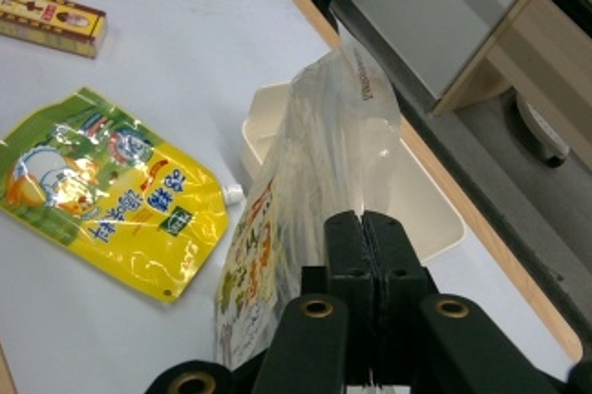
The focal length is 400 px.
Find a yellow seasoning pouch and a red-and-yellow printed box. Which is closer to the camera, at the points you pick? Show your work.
Yellow seasoning pouch: pixel (84, 176), depth ≈ 35.9 cm
Red-and-yellow printed box: pixel (63, 24), depth ≈ 43.6 cm
Comparison: 35.9 < 43.6
Closer to the camera: yellow seasoning pouch
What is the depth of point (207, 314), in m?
0.36
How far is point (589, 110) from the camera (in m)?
1.27
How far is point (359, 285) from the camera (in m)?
0.08
